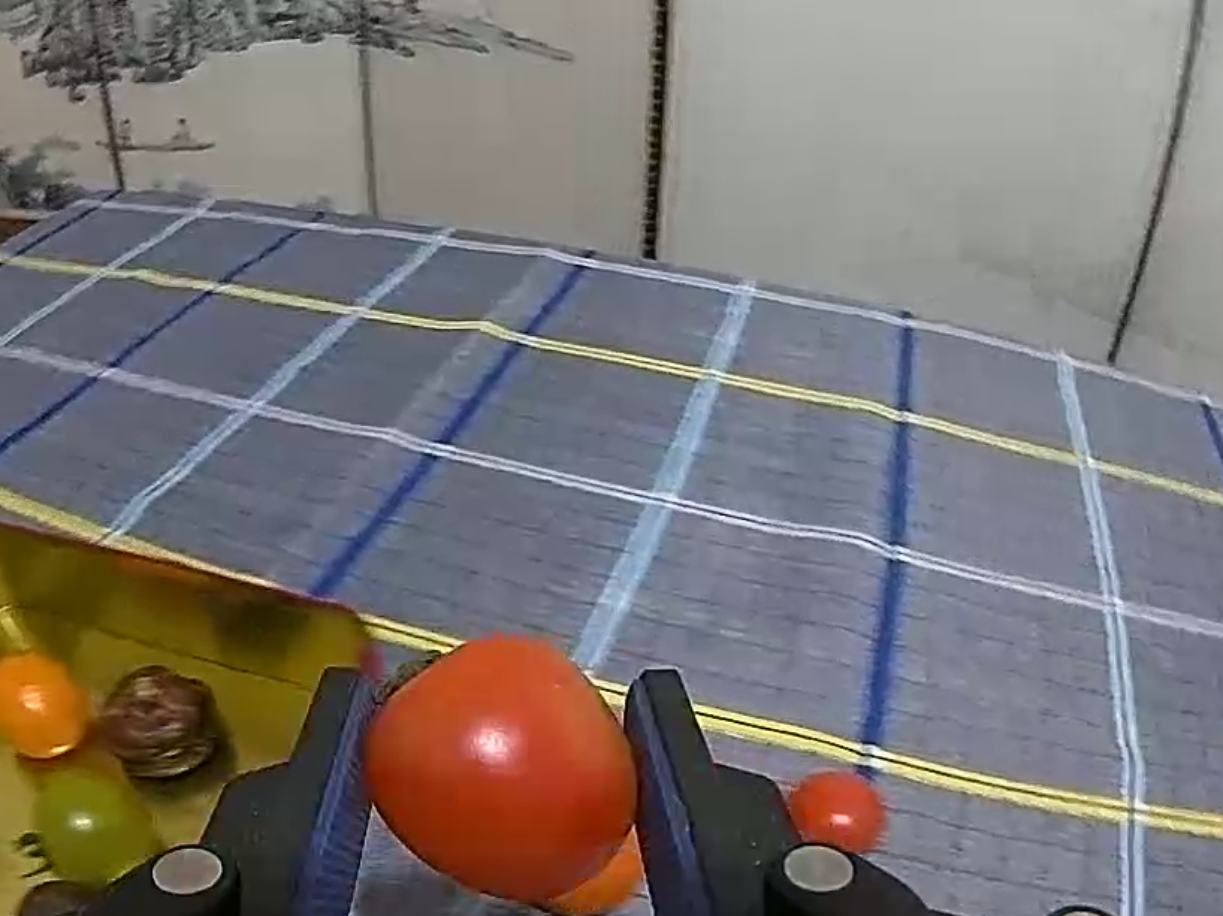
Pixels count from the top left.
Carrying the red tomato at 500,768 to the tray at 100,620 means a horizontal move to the left in the frame.
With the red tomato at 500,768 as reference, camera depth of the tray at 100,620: farther.
